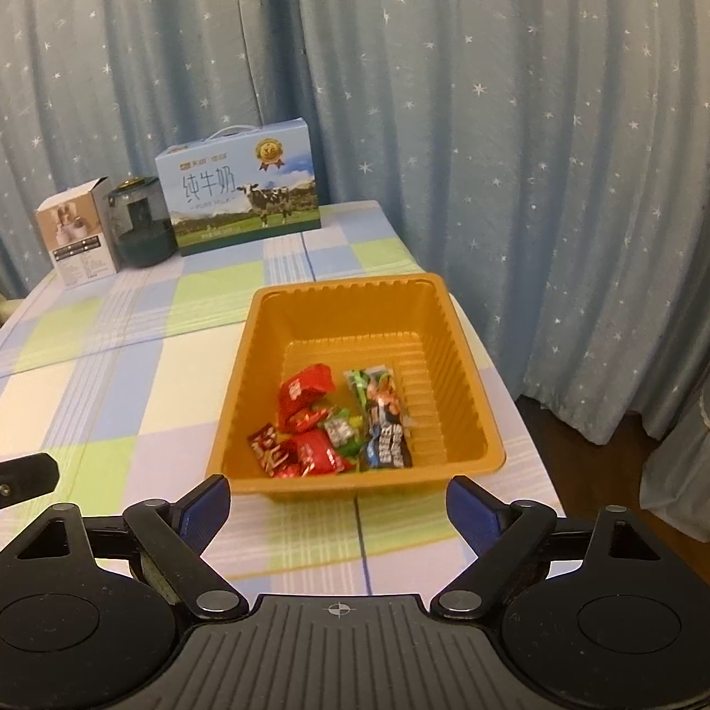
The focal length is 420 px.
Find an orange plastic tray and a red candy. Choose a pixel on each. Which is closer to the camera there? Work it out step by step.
Orange plastic tray: pixel (399, 323), depth ≈ 48.8 cm
Red candy: pixel (313, 382), depth ≈ 39.4 cm
Compare the depths: 39.4 < 48.8
Closer to the camera: red candy
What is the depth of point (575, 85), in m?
0.62
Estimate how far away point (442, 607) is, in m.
0.06
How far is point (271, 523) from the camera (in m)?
0.33
